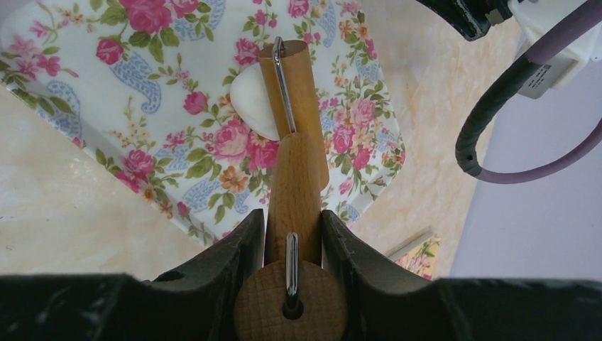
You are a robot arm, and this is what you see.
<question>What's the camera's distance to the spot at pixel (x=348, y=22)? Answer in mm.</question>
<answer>253</answer>
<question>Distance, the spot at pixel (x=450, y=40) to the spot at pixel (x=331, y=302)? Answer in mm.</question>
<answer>371</answer>
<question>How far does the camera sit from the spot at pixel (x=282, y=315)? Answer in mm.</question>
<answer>79</answer>
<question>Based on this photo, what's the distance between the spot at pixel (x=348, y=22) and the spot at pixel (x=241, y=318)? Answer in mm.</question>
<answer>247</answer>
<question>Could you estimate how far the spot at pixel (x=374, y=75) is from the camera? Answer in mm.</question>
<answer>288</answer>
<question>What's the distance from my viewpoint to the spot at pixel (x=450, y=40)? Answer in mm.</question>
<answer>356</answer>
